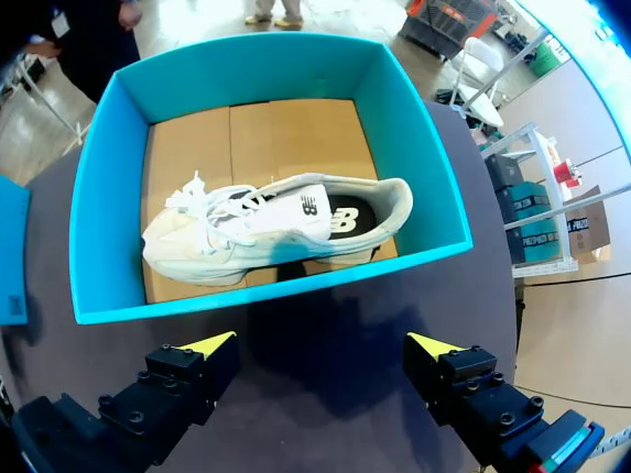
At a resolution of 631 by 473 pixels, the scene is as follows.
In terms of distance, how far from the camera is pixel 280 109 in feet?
1.077

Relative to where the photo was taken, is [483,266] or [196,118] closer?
[196,118]

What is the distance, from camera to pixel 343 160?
1.084 feet

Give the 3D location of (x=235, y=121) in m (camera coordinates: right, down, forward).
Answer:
(-0.123, -0.178, 0.310)

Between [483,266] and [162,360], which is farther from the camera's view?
[483,266]

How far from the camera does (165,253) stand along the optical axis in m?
0.197

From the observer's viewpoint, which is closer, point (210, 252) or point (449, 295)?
point (210, 252)

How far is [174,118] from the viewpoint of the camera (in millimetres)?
292

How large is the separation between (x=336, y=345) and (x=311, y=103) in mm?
371

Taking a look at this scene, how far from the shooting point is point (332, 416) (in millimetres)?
255

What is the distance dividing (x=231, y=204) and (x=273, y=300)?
13.6cm

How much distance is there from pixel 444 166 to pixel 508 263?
359mm

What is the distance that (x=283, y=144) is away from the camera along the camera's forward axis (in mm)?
317

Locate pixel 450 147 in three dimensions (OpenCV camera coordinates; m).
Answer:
(0.279, -0.191, 0.400)

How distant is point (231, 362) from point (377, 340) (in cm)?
24.7

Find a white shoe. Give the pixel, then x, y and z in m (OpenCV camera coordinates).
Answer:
(269,230), at (-0.039, -0.005, 0.191)

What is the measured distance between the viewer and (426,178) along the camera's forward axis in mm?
235

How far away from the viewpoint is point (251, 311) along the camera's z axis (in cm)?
26.9
